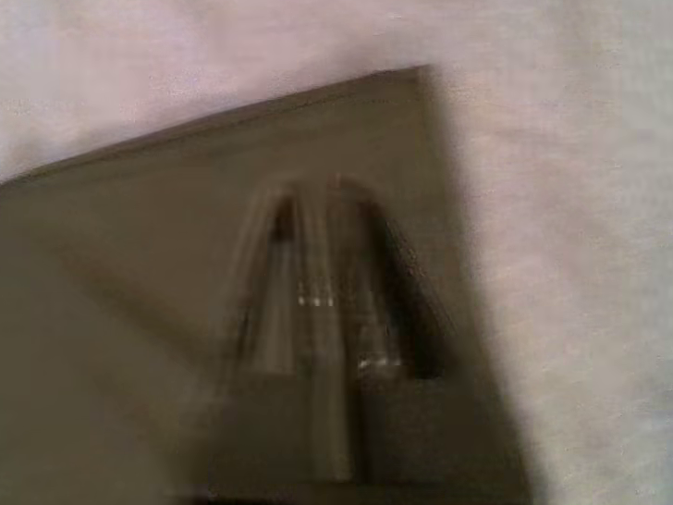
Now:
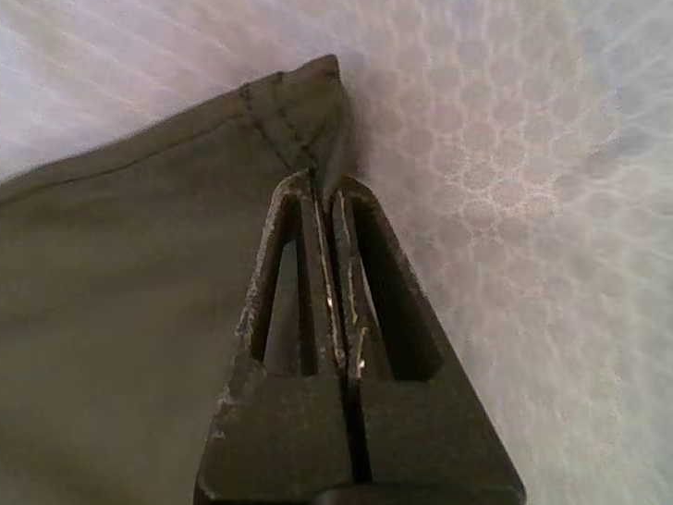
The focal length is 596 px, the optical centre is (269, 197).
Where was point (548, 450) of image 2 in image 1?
[558, 364]
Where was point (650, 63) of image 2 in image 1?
[662, 81]
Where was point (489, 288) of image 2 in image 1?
[524, 237]
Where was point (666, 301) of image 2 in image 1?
[659, 259]
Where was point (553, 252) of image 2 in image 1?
[575, 215]
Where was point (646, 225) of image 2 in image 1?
[648, 200]
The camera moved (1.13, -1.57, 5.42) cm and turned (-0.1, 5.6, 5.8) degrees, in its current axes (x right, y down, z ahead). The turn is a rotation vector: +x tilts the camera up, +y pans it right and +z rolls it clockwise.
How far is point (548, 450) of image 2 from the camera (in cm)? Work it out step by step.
Match in image 1: (558, 364)
Lens distortion: small
With the camera's turn undone = (558, 364) rotated by (0.1, -5.6, -5.8) degrees = (503, 330)
Shift in y = 330 - 450 = -120 px
Pixels from centre = 330 - 197 = 133 px
Depth = (focal length × move down - pixels from centre × move ahead) / shift = (596 × (-1.57) - 133 × 5.42) / (-120) = (-935.72 - 720.86) / (-120) = -1656.58 / (-120) = 13.8 cm
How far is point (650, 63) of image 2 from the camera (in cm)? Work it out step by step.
Match in image 1: (662, 81)
Lens distortion: small
With the camera's turn undone = (662, 81) rotated by (0.1, -5.6, -5.8) degrees = (571, 52)
Shift in x = 571 - 650 = -79 px
Pixels from centre = 571 - 269 = 302 px
Depth = (focal length × move right - pixels from centre × move ahead) / shift = (596 × 1.13 - 302 × 5.42) / (-79) = (673.48 - 1636.84) / (-79) = -963.36 / (-79) = 12.2 cm
